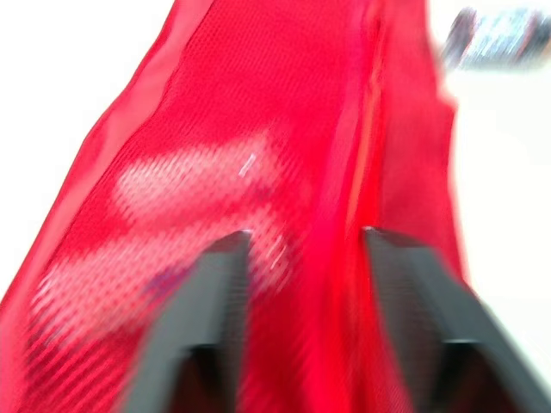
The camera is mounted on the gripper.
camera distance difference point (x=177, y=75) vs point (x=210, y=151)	2.4 centimeters
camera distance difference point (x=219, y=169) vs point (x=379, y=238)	4.0 centimeters
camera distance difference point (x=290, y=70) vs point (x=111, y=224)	3.7 centimeters
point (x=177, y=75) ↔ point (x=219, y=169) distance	6.0 centimeters
